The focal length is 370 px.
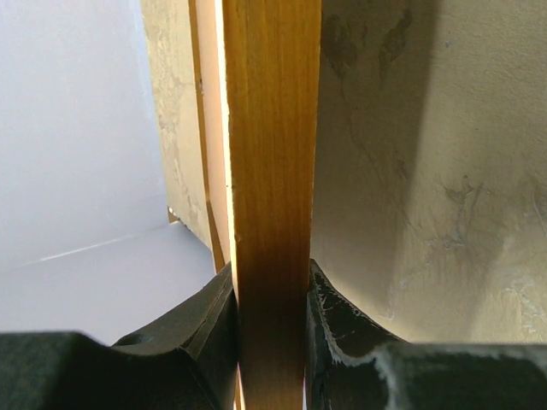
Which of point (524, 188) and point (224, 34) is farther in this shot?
point (524, 188)

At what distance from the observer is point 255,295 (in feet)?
0.346

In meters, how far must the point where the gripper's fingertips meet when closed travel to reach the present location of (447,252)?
0.115

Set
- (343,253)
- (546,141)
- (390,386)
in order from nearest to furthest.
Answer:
(390,386) < (546,141) < (343,253)

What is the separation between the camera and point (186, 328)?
0.269 feet

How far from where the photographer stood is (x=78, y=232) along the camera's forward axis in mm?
613

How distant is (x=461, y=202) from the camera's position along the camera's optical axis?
0.190 m

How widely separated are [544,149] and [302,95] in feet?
0.422

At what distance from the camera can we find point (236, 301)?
108 millimetres

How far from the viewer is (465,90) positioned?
17.4 centimetres

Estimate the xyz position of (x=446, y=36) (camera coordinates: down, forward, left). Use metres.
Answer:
(-0.083, 0.175, -0.085)

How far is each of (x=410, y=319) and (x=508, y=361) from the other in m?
0.233

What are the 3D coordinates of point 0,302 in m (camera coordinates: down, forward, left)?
(0.133, 0.514, 0.370)

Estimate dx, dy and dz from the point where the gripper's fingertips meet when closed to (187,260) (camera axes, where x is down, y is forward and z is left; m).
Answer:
(0.063, 0.446, 0.137)

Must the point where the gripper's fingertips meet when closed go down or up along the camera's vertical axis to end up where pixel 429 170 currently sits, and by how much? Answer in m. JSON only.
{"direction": "up", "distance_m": 0.046}

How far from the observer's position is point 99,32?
0.518 meters

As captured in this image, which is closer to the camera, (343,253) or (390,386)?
(390,386)

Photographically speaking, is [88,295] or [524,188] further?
[88,295]

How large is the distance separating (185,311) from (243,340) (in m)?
0.026

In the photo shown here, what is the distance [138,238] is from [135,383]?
65.3 cm

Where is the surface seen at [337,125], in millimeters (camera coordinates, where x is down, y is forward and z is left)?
(-56, 254, -45)

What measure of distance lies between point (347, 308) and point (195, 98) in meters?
0.390

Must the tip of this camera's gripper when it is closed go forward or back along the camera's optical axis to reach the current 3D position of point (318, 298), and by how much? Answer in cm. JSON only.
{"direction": "back", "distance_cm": 4.6}

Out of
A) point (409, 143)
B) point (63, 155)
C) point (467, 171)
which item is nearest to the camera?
point (467, 171)

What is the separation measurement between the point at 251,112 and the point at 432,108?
0.142 m

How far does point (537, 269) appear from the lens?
0.166 m

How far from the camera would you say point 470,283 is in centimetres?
19.8
